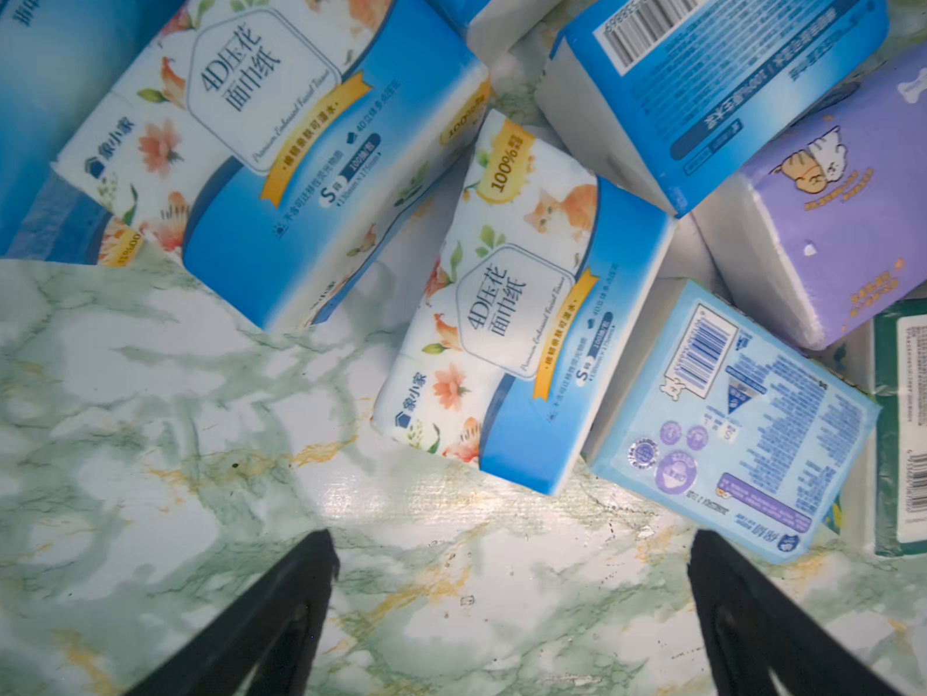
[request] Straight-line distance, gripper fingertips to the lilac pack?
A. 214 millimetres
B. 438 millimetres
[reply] A
